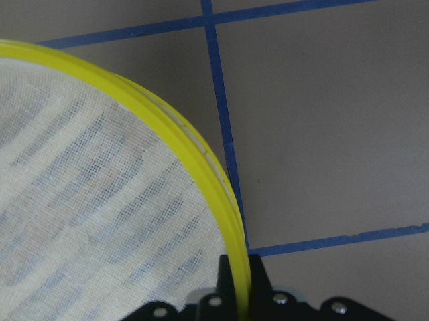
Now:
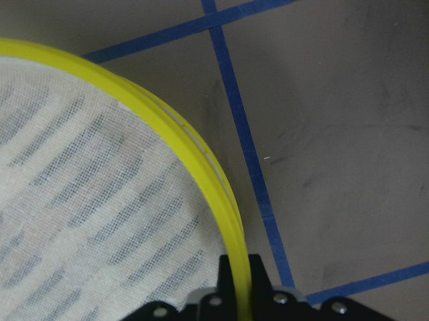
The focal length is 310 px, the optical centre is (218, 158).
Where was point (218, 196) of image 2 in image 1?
moved
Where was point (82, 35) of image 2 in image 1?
out of view
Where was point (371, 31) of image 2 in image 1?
hidden
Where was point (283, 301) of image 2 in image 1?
on the gripper
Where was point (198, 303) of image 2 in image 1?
on the gripper
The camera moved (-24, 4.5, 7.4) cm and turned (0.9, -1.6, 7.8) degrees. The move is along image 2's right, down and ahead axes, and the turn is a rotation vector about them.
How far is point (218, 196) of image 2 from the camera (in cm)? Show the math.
Same point in image 1: it moved, so can't triangulate
Depth by eye ≈ 12.4 cm
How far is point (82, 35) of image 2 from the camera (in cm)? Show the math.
Same point in image 1: out of view, so can't triangulate
Depth by eye ≈ 23.8 cm
